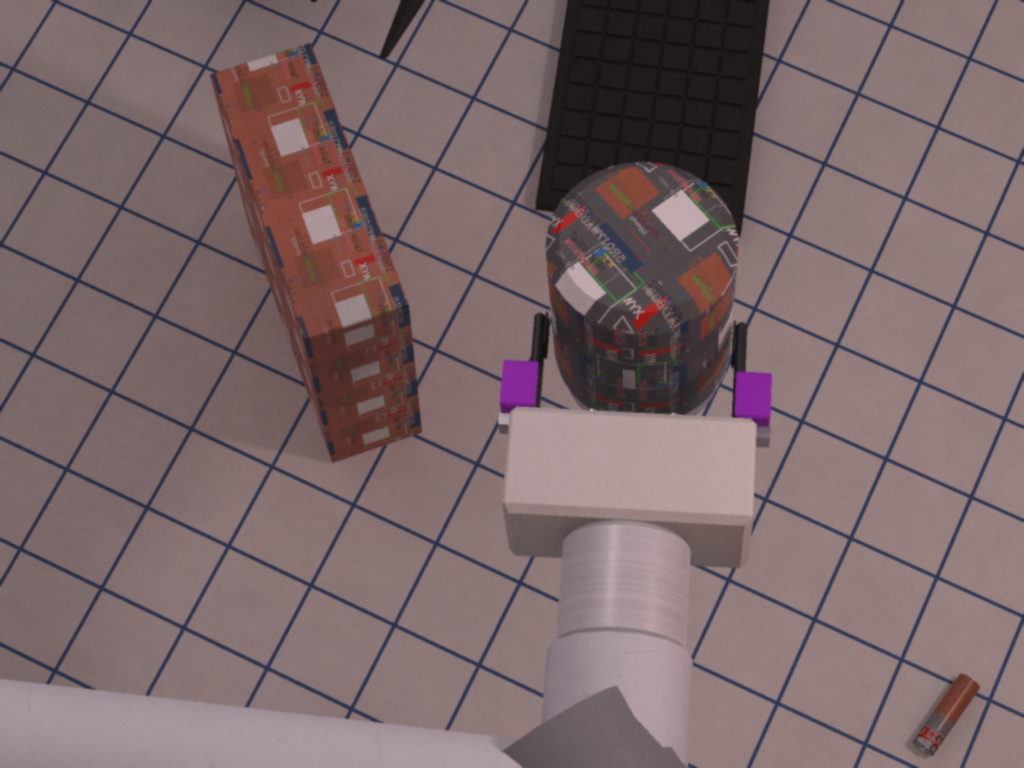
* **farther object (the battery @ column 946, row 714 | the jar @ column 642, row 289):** battery
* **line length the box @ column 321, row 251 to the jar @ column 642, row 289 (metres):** 0.30
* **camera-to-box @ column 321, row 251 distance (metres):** 1.16
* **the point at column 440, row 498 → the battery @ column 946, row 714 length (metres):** 0.32
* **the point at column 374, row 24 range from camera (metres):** 1.44
